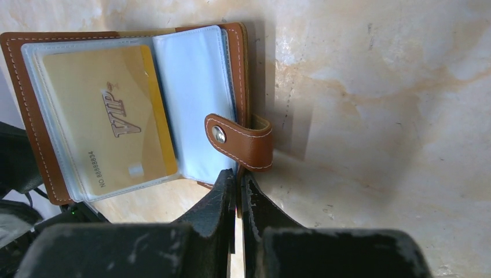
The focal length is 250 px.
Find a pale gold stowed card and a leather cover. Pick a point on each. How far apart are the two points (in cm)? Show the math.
Pale gold stowed card: at (101, 81), depth ~ 14.2 cm
Leather cover: at (13, 40), depth ~ 12.9 cm
Offset in the image plane ~ 4.3 cm
Depth offset = 14.2 - 12.9 = 1.3 cm
Straight-line distance = sqrt(offset in the image plane**2 + depth offset**2) = sqrt(4.3**2 + 1.3**2) = 4.5 cm
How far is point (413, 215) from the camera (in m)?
0.100
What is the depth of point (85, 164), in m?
0.152
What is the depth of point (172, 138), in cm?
16.7
